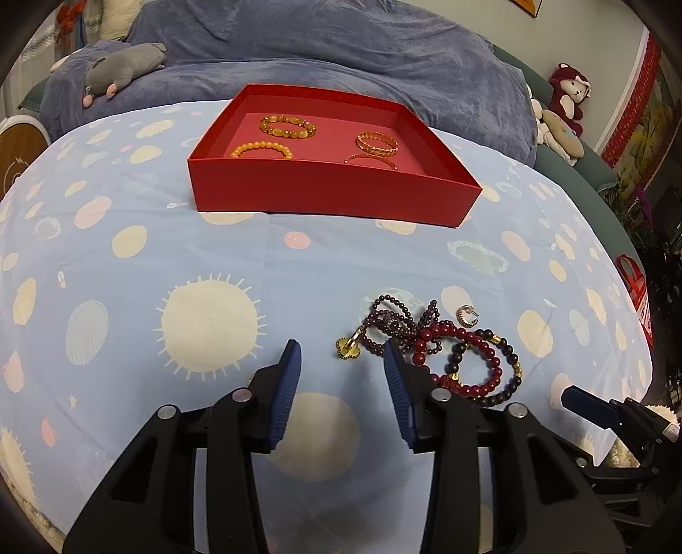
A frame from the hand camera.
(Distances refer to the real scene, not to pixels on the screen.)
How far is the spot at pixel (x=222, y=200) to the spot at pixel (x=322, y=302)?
110 mm
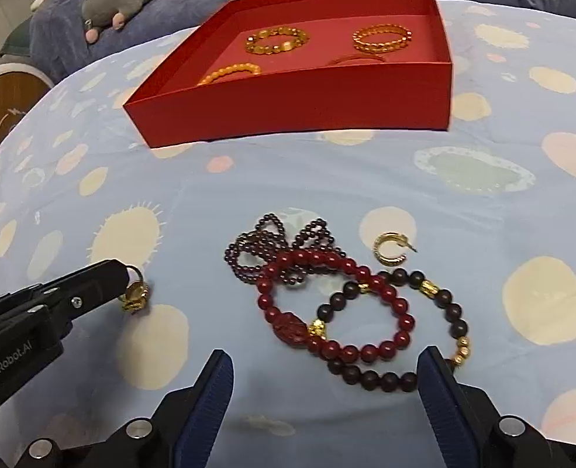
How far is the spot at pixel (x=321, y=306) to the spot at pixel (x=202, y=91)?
167 mm
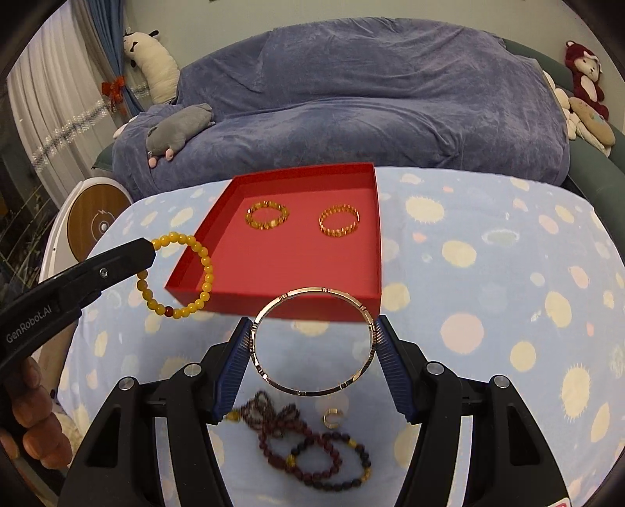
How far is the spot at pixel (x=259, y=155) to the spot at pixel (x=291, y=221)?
611 mm
